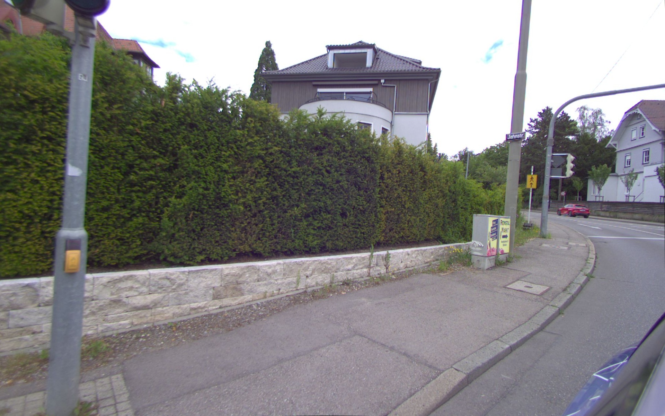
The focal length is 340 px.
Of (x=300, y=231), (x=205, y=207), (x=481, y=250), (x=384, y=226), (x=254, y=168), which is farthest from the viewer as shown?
(x=481, y=250)

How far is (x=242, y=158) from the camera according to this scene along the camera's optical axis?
476 cm

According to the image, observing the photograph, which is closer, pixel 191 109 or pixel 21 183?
pixel 21 183

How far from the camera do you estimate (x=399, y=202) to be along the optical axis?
7.21 meters

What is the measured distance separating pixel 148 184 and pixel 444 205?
6.87 metres

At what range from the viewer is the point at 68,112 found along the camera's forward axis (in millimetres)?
3528

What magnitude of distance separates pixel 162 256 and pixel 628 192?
61579 mm

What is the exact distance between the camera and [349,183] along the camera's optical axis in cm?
629

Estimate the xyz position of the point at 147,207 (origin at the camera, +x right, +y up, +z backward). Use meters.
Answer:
(-2.08, -0.04, -3.96)

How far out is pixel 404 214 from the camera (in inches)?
288

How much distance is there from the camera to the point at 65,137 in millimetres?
3497

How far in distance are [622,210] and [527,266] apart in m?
42.1

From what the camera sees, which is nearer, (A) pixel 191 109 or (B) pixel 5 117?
(B) pixel 5 117

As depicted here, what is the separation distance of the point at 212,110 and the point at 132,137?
1.02 m

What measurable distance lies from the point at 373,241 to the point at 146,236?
4.00m

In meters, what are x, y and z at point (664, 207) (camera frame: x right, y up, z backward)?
(31.56, -0.33, -32.22)

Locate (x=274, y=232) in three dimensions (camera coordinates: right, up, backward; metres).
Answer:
(-0.79, -0.40, -5.05)

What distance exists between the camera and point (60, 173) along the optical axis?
3423 millimetres

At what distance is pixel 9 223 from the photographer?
3.16 meters

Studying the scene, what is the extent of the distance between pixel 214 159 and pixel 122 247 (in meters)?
1.47

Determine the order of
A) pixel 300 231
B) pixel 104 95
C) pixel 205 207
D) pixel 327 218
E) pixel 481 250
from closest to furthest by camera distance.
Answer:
pixel 104 95 → pixel 205 207 → pixel 300 231 → pixel 327 218 → pixel 481 250

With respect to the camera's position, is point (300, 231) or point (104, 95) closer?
point (104, 95)

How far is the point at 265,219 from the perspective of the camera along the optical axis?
16.3 ft
